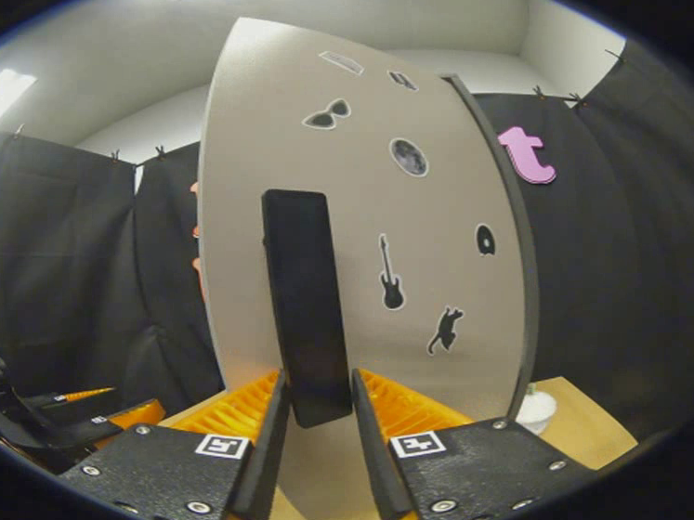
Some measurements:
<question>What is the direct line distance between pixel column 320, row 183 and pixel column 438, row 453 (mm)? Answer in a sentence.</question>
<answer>I'd say 175 millimeters.</answer>
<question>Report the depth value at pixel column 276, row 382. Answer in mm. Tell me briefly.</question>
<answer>About 127 millimeters from the camera.</answer>
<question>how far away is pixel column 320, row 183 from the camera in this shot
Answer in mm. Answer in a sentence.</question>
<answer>Its depth is about 178 millimeters.</answer>
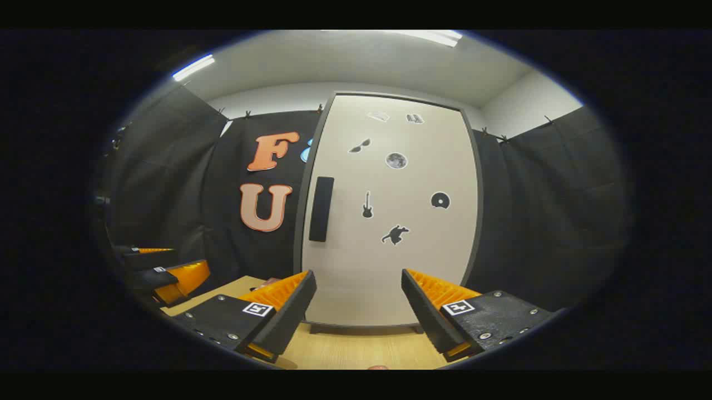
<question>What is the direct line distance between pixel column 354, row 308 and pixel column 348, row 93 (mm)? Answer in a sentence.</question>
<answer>I'd say 636 millimeters.</answer>
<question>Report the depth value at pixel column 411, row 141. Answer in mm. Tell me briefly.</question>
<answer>About 329 millimeters from the camera.</answer>
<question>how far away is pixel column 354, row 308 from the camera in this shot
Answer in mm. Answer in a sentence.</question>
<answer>Its depth is about 331 millimeters.</answer>
